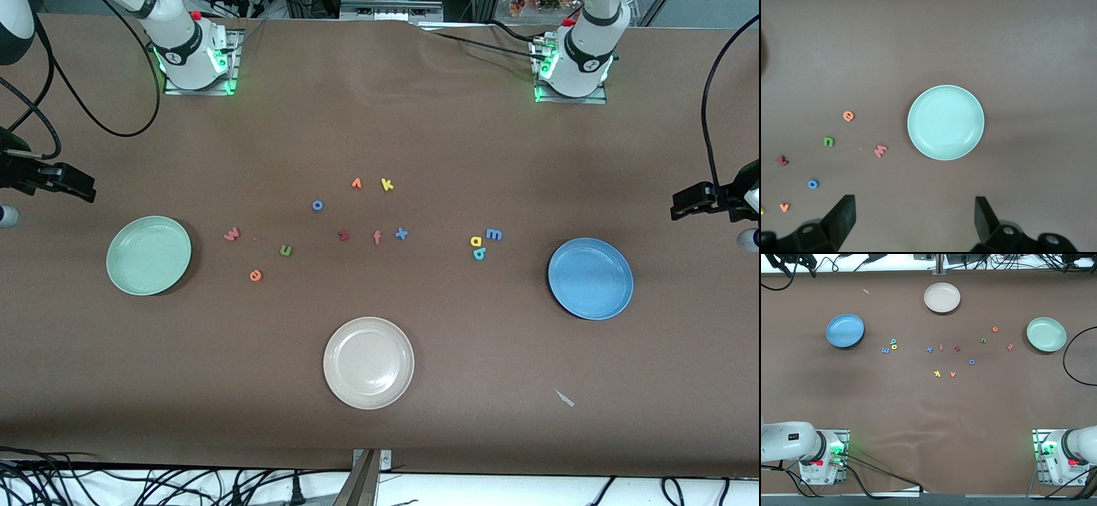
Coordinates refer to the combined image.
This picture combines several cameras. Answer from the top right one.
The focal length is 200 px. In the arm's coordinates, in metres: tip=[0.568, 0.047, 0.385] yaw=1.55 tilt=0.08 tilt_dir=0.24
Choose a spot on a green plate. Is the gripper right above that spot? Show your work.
Green plate: pixel (946, 122)
Spot straight below the gripper: (921, 121)
Offset right in the picture ≈ 0.065 m
Offset up in the picture ≈ -0.004 m
Picture right, in the arm's axes = (cos(yaw), sin(yaw)) = (cos(1.55), sin(1.55)) = (0.021, 1.000)
Picture up, in the arm's axes = (-sin(yaw), cos(yaw)) = (-1.000, 0.021)
Move = offset right × picture right + offset up × picture up = 0.065 × (0.021, 1.000) + (-0.004) × (-1.000, 0.021) = (0.005, 0.065) m
Target = tip + move = (0.568, 0.047) + (0.005, 0.065) = (0.573, 0.112) m
Length of the move = √(0.005² + 0.065²) = 0.065 m
Lined up (within 0.02 m)? 0.065 ≥ 0.02, so no
